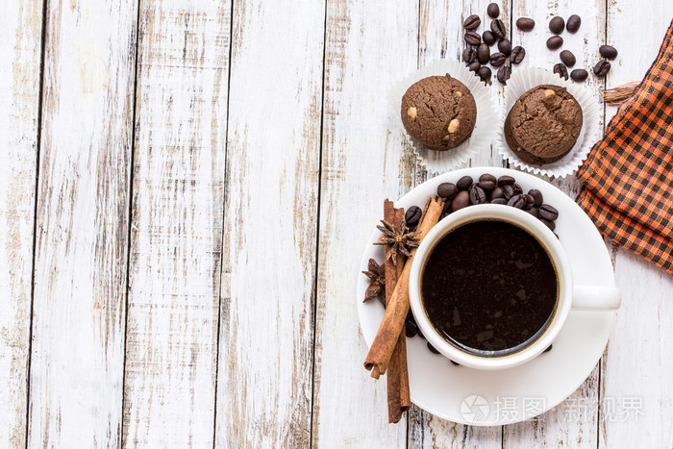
<question>Could you tell me the width of the muffin with nut seen at (438, 112) (cm)? No need to be exact. Tell me briefly.</question>
<answer>About 5 centimetres.</answer>
<question>How far does the cinnamon stick seen at (399, 302) extend at its longest (cm)? No need to be exact. Answer in a sentence.</question>
<answer>It's 10 centimetres long.</answer>
<question>Let's figure out how wide the white paper cupcake liner seen at (480, 126) is. In cm, please. No need to be exact. Tell me briefly.</question>
<answer>About 6 centimetres across.</answer>
